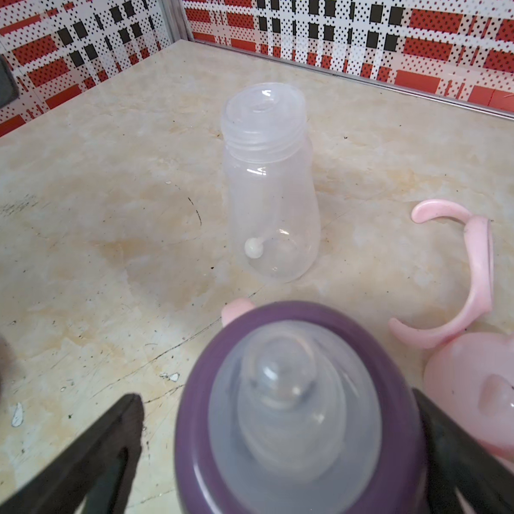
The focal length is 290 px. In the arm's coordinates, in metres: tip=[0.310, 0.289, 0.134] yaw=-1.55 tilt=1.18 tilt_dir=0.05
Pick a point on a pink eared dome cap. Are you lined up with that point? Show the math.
Pink eared dome cap: pixel (494, 392)
Spot straight below the gripper: (283, 467)
Offset right in the image ≈ 0.122 m
Offset up in the image ≈ 0.028 m
Image right, in the arm's axes = (cos(yaw), sin(yaw)) = (cos(-1.55), sin(-1.55)) = (0.021, -1.000)
Image up, in the arm's axes = (-sin(yaw), cos(yaw)) = (1.000, 0.021)
Move = offset right · image right + offset up · image up = 0.122 · (0.021, -1.000) + 0.028 · (1.000, 0.021) = (0.031, -0.121) m
Target = tip + move = (0.310, 0.289) + (0.031, -0.121) = (0.341, 0.168) m
Distance to move = √(0.031² + (-0.121)²) = 0.125 m
Lined up (within 0.02 m)? 0.125 ≥ 0.02, so no
